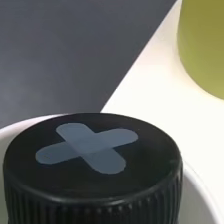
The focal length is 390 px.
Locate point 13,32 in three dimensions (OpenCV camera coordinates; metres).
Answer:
(-0.314, -0.247, 1.305)

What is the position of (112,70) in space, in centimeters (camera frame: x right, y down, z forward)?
(0.1, -12.4, 126.7)

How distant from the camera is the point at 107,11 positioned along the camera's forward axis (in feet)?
4.292

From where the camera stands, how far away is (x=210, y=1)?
1.050 feet

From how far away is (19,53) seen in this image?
1288 millimetres

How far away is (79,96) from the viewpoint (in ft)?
4.111

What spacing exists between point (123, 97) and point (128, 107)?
0.53 inches

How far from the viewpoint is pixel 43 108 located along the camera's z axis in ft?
4.087

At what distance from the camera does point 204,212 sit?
0.809ft

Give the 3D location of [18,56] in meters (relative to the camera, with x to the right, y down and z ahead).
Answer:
(-0.296, -0.171, 1.286)

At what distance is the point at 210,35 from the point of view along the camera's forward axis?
0.359m

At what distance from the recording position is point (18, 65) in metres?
1.279

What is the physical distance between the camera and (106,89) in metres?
1.256
